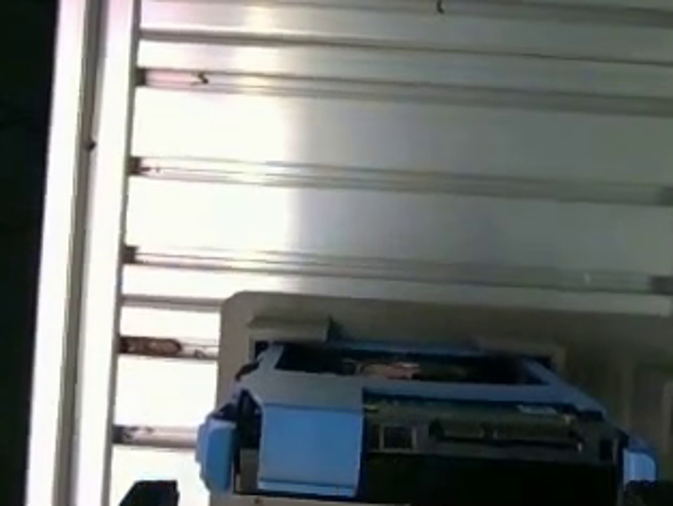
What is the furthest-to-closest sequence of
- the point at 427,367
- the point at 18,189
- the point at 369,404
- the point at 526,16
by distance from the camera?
the point at 18,189
the point at 526,16
the point at 427,367
the point at 369,404

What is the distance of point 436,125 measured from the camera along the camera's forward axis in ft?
1.236

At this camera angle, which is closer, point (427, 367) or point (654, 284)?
point (427, 367)

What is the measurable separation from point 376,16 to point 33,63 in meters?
0.957

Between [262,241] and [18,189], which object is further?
[18,189]

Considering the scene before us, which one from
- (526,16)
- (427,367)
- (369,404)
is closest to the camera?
(369,404)

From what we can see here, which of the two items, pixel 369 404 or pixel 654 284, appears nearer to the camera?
pixel 369 404

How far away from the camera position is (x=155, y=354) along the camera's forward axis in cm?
38.6

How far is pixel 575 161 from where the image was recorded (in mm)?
376

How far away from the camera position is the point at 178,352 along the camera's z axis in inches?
15.21

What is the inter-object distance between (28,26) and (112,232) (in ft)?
3.089

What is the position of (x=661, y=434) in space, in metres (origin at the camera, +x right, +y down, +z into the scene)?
(0.127, 0.070, 0.337)

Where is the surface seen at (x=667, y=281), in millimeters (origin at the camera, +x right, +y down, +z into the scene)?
(147, 13, 377)

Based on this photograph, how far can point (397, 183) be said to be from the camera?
0.378 metres

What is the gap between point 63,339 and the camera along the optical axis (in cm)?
38.3

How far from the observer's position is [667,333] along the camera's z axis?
37.4 centimetres

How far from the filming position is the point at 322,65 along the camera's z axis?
37.6cm

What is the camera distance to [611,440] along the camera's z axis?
0.227 m

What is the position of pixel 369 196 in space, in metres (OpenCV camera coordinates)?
(0.015, -0.026, 0.379)

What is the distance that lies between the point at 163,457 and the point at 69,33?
0.634 feet

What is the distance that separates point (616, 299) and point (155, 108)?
0.222 metres

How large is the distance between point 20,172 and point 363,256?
3.144 feet

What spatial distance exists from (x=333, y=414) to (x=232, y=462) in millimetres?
28
